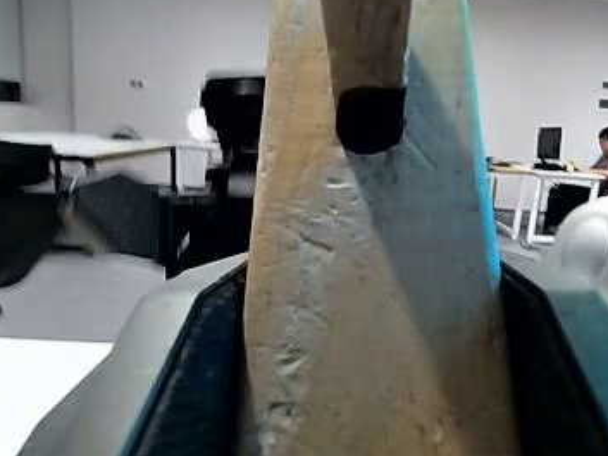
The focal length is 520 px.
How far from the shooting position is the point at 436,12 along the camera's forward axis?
0.090 m

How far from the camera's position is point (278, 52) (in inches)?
3.57

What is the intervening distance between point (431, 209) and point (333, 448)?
3.6 cm

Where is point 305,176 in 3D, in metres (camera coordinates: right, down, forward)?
(0.000, -0.008, 0.080)

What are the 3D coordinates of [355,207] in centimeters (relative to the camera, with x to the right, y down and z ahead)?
(0.8, -0.3, 7.7)

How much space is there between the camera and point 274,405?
0.075 metres

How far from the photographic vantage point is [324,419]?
74 mm

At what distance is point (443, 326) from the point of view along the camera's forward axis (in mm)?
72

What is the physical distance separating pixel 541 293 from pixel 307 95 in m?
0.047

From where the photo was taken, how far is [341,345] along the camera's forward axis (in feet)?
0.249

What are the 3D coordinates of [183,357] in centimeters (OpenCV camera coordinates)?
(-1.4, 1.6, 6.5)

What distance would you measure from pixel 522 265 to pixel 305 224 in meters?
0.033

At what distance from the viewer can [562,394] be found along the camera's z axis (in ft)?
0.194

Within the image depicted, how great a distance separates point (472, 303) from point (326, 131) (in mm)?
34

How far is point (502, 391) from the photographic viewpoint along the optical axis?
0.070 m

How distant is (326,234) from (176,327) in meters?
0.025

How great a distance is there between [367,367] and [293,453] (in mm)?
15

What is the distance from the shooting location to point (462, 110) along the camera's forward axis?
0.084 metres
